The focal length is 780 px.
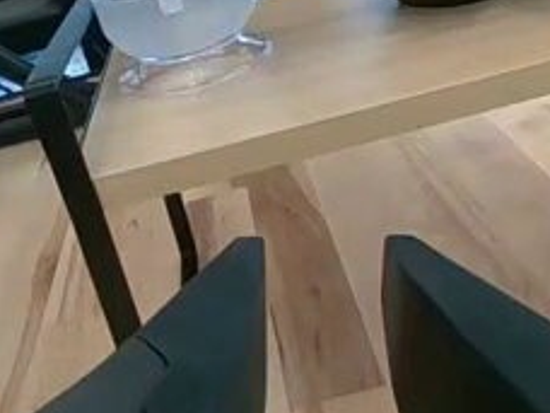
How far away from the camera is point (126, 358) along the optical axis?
7.1cm

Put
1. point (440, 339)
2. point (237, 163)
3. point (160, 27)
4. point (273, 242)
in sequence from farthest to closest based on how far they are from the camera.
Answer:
point (273, 242), point (160, 27), point (237, 163), point (440, 339)

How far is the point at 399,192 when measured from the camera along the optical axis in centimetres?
49.9

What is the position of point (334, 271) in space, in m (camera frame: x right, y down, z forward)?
(0.033, 0.035, 0.439)

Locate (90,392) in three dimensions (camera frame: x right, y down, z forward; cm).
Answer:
(-1.5, 1.5, 6.5)

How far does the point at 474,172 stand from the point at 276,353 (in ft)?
0.62

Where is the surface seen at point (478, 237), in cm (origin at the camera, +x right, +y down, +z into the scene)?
(11.2, 1.6, 43.6)

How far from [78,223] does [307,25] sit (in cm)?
14.7

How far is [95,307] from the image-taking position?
462 mm

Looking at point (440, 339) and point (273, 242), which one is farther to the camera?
point (273, 242)

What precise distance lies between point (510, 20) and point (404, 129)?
0.07 m

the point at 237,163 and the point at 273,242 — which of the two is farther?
the point at 273,242

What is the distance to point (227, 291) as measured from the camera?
0.285 ft

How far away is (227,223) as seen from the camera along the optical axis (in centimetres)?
51.6

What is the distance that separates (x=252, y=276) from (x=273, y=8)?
307mm

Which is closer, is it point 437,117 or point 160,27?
point 437,117

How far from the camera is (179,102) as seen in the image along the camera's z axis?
289mm

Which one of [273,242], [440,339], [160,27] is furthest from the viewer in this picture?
[273,242]

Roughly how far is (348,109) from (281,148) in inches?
0.96

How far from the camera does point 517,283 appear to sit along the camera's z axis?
1.291 ft

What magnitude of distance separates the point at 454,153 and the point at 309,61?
0.25 m

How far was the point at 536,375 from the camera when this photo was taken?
69 mm

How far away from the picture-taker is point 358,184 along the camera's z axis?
20.50 inches
